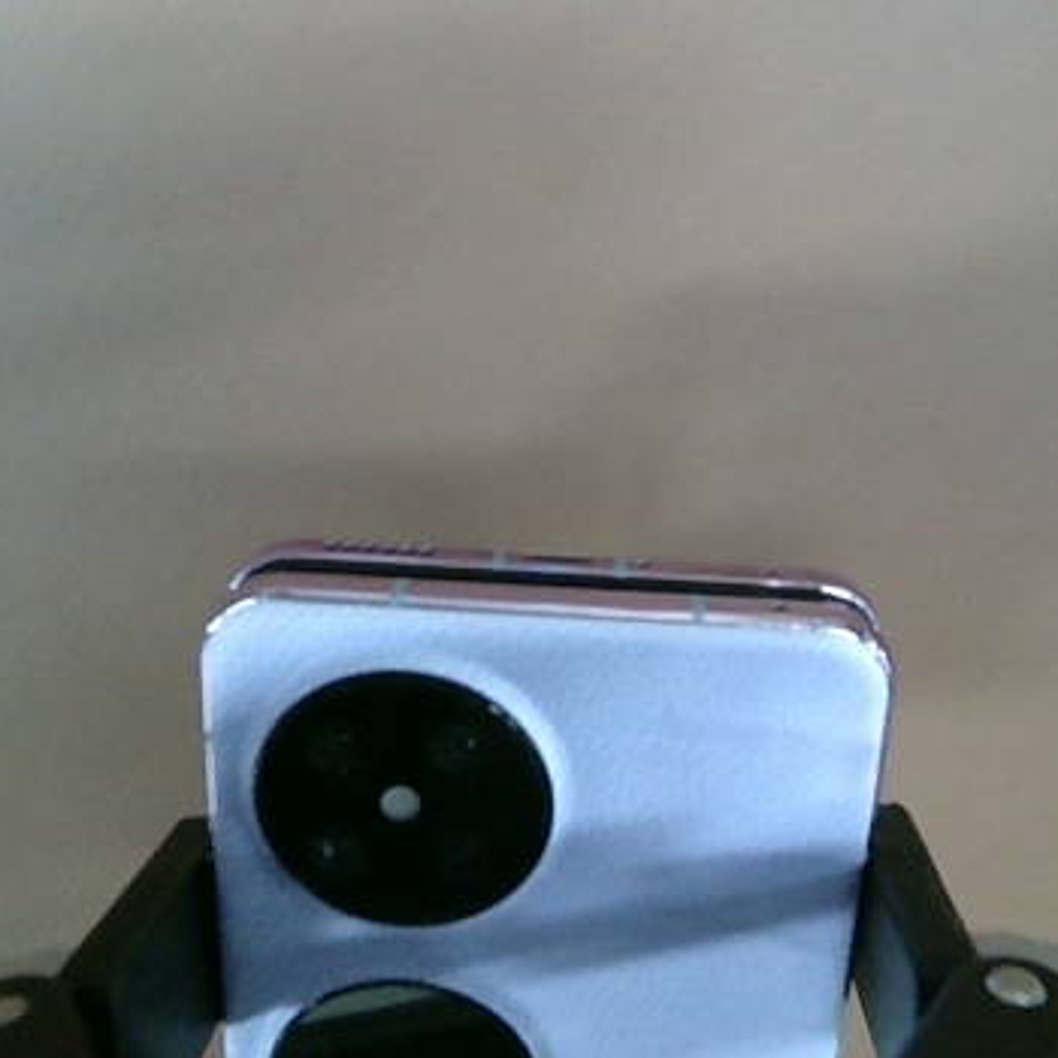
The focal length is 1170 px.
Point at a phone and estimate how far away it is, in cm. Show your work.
Position in the image: (542, 805)
Endpoints: (213, 838), (866, 838)
Apparent size = 866 - 213 = 653 px
Physical size ~ 7.2 cm
Distance from the camera = focal length * physical size / apparent size = 1170 * 7.2 / 653 = 12.9 cm
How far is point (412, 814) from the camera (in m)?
0.124
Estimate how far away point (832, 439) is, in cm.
22.1
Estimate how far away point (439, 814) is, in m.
0.124
